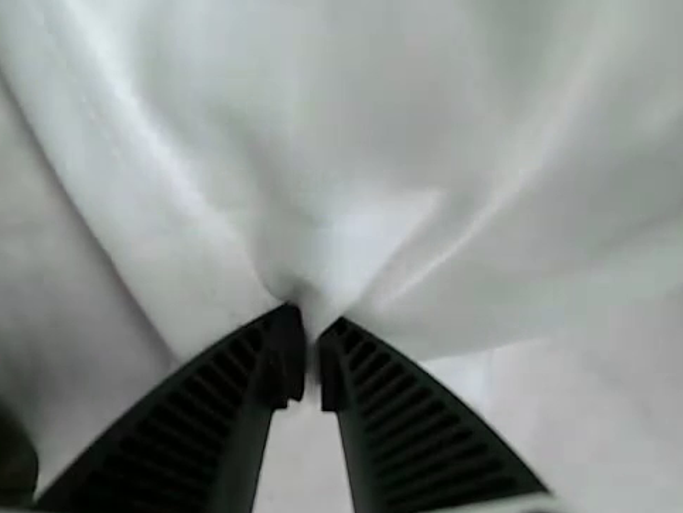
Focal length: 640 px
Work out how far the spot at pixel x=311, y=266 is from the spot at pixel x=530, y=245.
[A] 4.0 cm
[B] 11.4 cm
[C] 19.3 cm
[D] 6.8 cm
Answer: A
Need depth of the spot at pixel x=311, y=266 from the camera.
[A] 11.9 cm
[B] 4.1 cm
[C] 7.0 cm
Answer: A
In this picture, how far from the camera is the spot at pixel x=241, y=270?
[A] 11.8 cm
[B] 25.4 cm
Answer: A
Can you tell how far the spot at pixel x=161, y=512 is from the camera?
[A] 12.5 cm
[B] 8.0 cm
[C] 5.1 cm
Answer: B
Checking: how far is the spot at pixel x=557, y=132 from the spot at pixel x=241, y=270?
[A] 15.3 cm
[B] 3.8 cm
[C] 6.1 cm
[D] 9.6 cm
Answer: C
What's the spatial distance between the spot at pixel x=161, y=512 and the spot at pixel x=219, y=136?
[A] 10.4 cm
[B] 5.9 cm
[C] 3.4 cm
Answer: B
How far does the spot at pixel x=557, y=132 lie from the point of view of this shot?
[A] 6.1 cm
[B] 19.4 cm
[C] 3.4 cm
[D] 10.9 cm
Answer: D
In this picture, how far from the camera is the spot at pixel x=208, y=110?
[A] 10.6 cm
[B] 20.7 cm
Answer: A
